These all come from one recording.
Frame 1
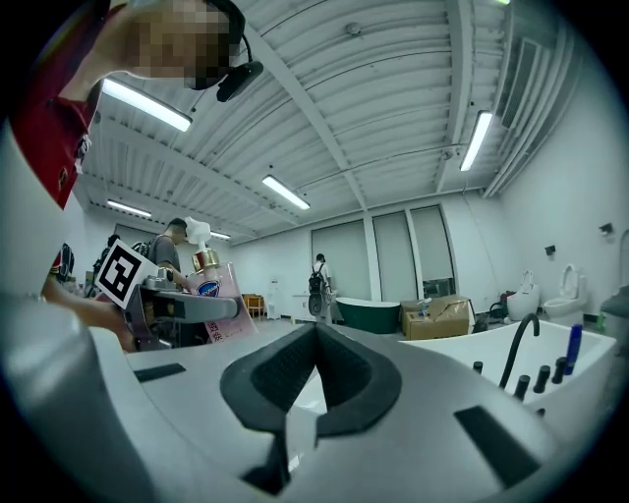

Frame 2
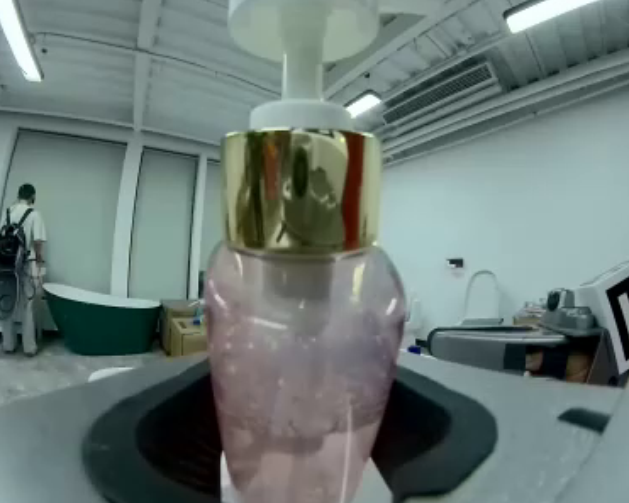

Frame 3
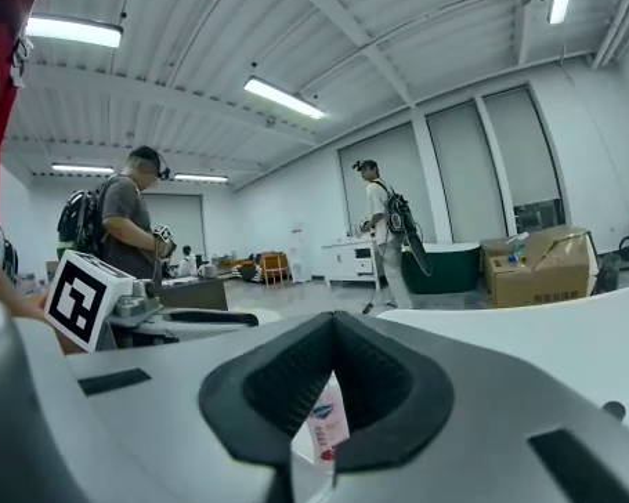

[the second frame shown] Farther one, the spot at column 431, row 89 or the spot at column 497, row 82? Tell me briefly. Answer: Probably the spot at column 431, row 89.
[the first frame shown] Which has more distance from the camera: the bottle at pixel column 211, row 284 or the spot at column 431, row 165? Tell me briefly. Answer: The spot at column 431, row 165 sits farther back.
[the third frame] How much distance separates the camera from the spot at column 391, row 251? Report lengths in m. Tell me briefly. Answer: 1.89 m or so.
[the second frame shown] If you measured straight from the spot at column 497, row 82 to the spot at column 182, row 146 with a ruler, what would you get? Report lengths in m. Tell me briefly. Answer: roughly 3.95 m
